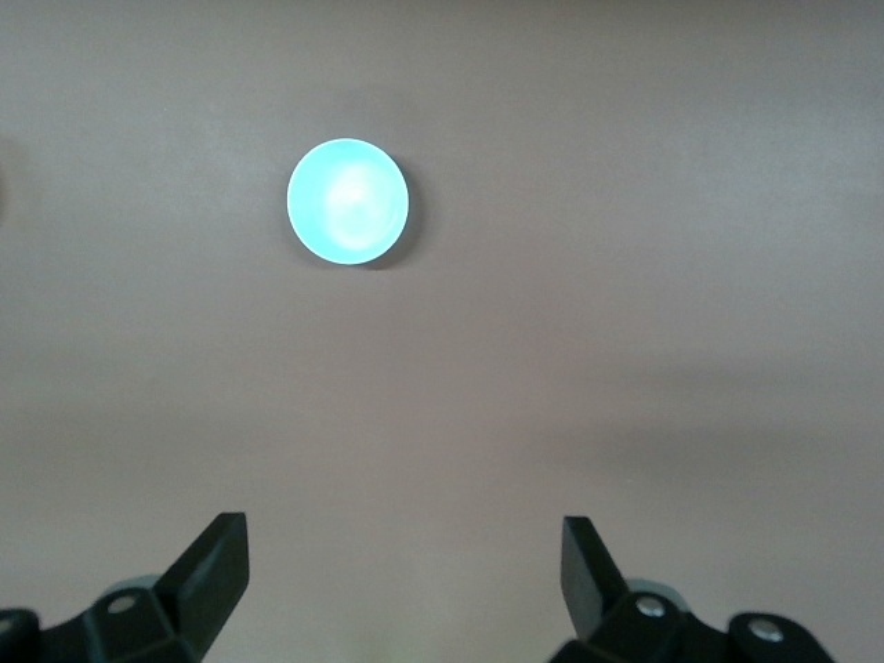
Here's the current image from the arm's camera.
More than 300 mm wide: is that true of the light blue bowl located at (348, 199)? no
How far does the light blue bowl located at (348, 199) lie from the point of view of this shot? 21.8 in
